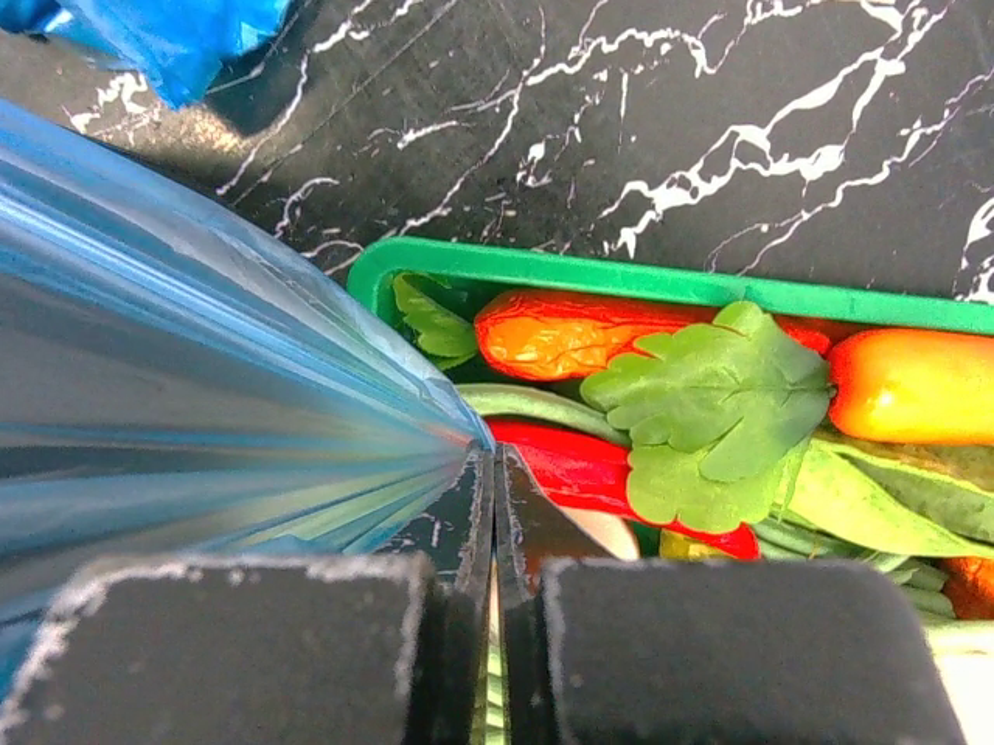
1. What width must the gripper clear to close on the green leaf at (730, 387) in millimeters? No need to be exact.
67
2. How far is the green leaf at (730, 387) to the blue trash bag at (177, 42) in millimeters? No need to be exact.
237
